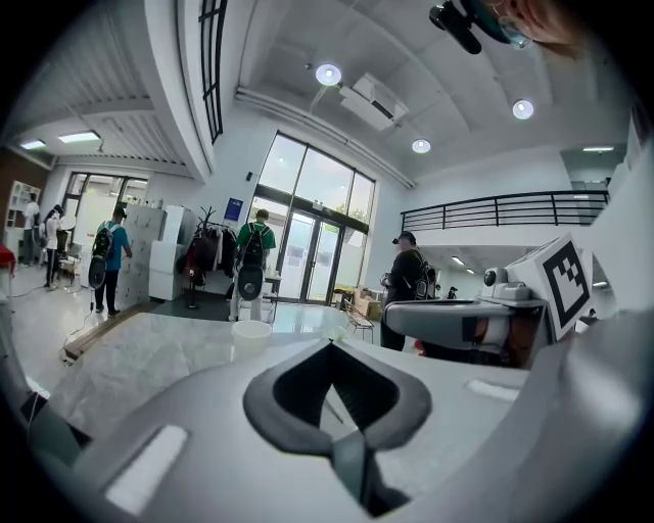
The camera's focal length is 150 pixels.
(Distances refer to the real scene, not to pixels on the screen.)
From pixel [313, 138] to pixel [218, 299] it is 4.6 m.
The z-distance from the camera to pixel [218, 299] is 2.7 m.
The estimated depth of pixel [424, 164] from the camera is 4.3 m.
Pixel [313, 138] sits 3.5 m from the camera.
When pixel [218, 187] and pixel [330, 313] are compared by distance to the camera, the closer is pixel [218, 187].
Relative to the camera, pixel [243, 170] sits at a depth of 2.8 m.
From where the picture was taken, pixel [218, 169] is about 2.6 m away.
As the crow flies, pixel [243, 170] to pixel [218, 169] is 0.6 m.
